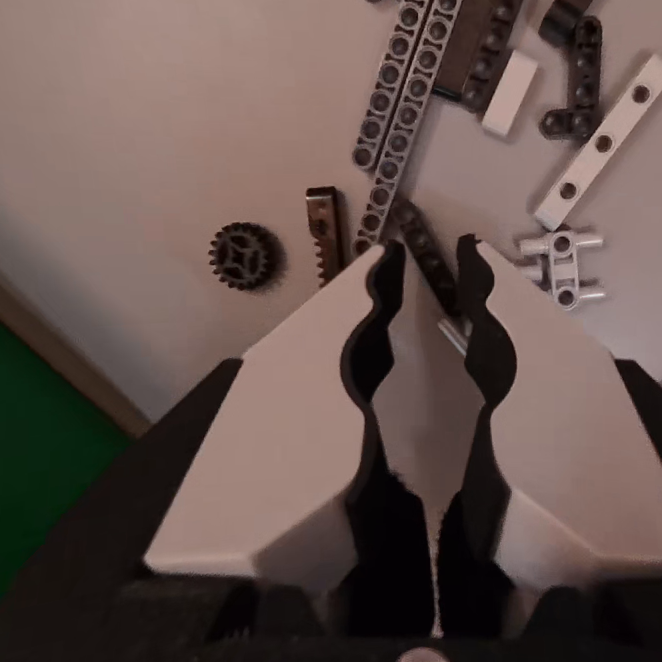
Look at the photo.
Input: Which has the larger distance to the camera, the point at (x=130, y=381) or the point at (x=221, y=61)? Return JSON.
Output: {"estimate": "point at (x=130, y=381)"}
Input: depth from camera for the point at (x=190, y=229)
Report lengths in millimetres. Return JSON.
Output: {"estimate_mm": 183}
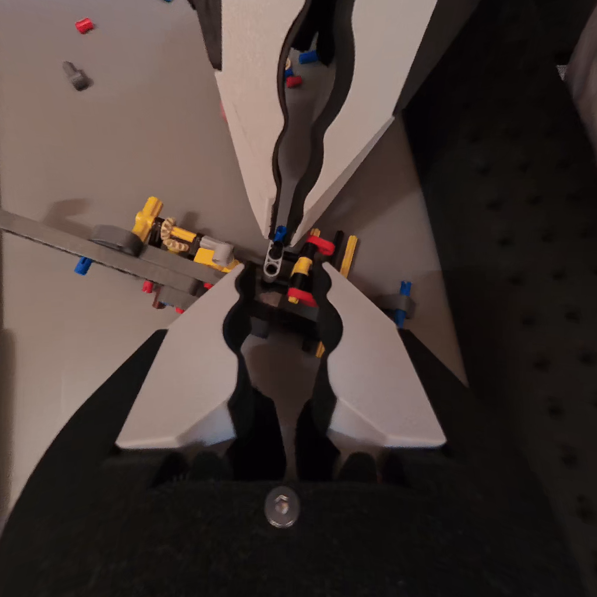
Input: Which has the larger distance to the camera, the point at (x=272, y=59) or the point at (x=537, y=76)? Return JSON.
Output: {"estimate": "point at (x=537, y=76)"}
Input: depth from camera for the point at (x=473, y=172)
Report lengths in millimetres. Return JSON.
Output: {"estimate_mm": 172}
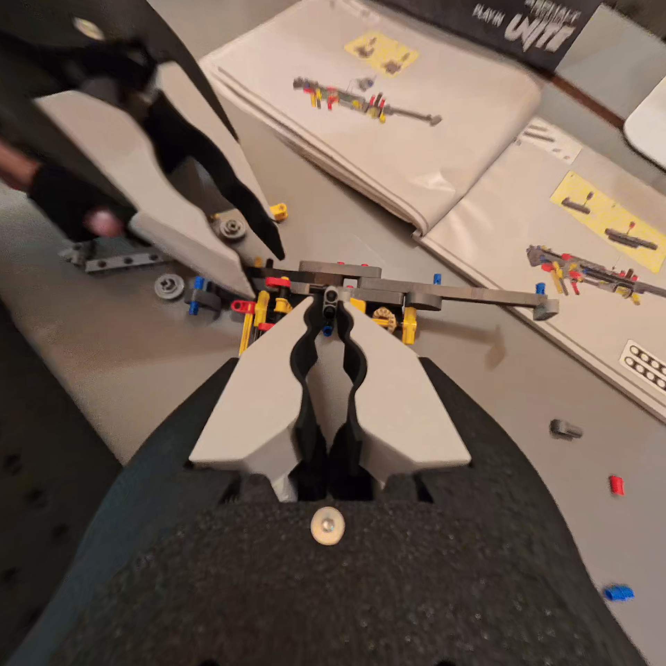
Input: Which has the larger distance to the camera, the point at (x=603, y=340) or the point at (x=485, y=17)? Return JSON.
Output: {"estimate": "point at (x=485, y=17)"}
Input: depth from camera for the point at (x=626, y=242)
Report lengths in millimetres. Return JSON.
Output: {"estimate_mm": 232}
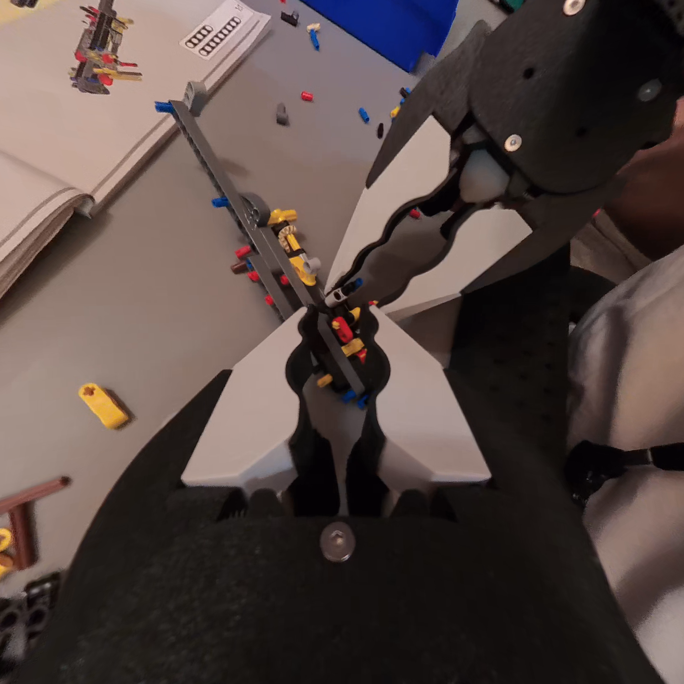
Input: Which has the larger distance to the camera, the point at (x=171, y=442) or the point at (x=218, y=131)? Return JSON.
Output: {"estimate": "point at (x=218, y=131)"}
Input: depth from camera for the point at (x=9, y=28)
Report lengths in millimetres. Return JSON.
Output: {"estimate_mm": 181}
